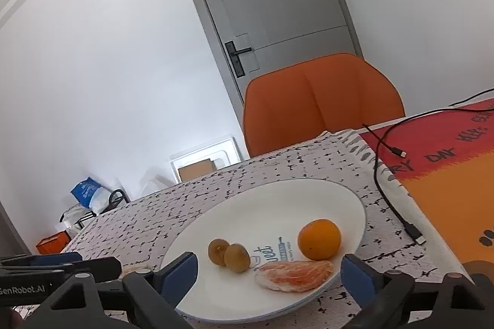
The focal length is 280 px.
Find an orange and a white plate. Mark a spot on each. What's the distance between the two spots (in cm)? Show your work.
Orange: at (319, 239), depth ≈ 23.0 cm
White plate: at (266, 217), depth ≈ 32.8 cm
Gap in the image plane ≈ 4.5 cm
Depth gap = 32.8 − 23.0 = 9.8 cm
Straight-line distance = √(gap in the image plane² + depth gap²) = √(4.5² + 9.8²) = 10.8 cm
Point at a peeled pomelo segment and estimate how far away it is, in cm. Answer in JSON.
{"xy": [296, 276], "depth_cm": 21.1}
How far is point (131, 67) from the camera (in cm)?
156.1
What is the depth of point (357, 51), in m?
1.538
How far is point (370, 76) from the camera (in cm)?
73.9
